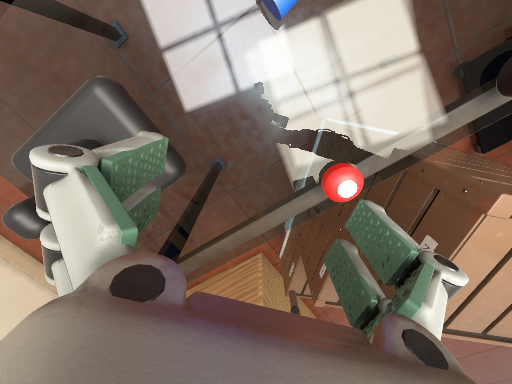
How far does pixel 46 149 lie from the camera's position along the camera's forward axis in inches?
2.47

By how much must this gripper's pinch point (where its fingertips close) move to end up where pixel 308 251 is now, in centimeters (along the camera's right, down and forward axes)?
(19.6, 21.3, 66.4)

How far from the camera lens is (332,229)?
0.63 m

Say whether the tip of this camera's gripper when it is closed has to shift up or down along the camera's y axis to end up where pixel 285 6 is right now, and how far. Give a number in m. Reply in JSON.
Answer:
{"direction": "up", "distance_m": 0.206}

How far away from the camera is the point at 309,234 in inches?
32.06

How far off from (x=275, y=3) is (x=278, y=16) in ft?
0.07

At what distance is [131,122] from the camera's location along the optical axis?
0.27 m

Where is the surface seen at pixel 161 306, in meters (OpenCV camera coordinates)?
(-0.015, 0.018, 0.033)

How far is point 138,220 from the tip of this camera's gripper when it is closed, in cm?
6.3

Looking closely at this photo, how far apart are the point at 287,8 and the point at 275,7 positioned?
0.044 ft

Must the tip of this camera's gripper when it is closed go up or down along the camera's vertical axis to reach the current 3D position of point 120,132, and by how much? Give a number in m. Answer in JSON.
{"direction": "up", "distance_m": 0.084}

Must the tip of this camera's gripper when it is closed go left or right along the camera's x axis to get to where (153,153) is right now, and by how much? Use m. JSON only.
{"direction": "left", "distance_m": 0.048}

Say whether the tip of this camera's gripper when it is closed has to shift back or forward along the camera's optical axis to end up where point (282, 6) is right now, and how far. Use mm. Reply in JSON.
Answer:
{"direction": "forward", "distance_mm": 95}

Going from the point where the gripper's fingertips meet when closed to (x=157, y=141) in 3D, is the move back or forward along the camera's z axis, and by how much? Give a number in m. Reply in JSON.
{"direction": "back", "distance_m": 0.027}

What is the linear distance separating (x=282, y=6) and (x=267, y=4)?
30 millimetres

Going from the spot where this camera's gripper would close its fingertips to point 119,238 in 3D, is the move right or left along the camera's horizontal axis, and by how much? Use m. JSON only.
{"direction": "left", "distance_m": 0.030}

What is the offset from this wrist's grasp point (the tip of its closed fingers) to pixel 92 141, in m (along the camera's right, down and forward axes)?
(-0.194, -0.069, 0.123)

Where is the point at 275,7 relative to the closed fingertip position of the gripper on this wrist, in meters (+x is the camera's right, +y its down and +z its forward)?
(0.021, -0.207, 0.098)

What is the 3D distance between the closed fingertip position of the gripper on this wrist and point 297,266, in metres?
0.84
